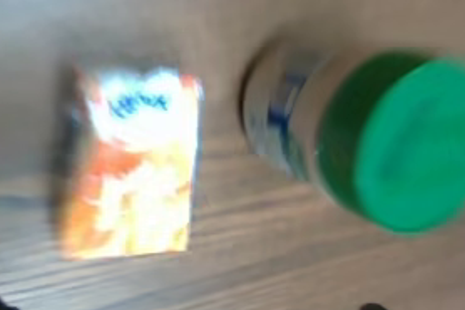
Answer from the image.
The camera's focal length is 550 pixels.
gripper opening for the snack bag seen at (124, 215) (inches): 2.0
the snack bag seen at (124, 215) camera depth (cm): 22.4
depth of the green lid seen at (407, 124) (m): 0.197
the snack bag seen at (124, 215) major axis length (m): 0.076
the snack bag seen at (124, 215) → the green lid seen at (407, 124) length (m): 0.115
